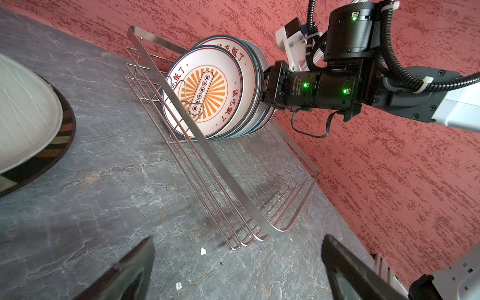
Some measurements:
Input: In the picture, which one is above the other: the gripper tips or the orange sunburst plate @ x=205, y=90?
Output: In the picture, the orange sunburst plate @ x=205, y=90 is above the gripper tips.
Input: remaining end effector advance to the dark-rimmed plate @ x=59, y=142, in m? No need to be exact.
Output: The dark-rimmed plate @ x=59, y=142 is 0.12 m ahead.
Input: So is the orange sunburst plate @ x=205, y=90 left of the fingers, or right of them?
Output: Should be left.
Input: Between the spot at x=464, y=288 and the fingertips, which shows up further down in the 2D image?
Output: The spot at x=464, y=288 is further down in the 2D image.
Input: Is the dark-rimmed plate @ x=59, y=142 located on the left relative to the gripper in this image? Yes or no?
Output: Yes
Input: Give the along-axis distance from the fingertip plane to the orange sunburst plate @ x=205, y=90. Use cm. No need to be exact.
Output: 29 cm ahead.
